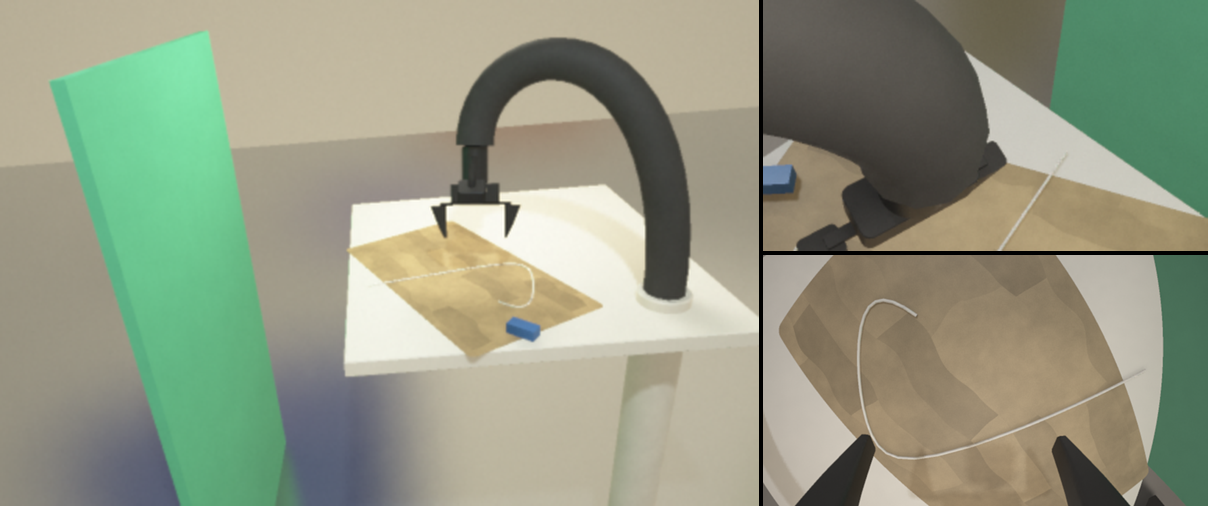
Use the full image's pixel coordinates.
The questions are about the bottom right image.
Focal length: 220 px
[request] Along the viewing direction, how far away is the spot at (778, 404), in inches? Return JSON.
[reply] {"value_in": 7.8}
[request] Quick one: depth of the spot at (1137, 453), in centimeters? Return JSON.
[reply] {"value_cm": 25.6}
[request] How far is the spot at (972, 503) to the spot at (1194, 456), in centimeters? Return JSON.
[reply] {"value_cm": 60.9}
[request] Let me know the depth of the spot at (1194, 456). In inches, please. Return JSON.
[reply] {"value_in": 15.4}
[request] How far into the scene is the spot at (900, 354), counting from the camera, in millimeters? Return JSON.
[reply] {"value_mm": 196}
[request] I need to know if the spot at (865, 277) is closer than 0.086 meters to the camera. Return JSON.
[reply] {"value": false}
